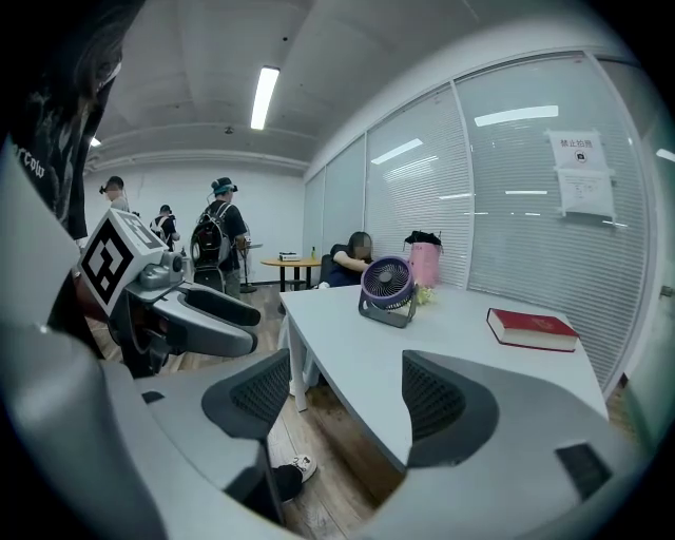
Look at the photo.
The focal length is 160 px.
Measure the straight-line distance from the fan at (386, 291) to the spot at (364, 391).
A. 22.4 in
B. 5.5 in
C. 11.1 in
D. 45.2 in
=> C
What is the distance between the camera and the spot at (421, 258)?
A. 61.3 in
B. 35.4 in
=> B
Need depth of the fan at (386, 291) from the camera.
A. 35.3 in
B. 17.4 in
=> B
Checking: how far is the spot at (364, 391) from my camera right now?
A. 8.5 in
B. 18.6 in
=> A
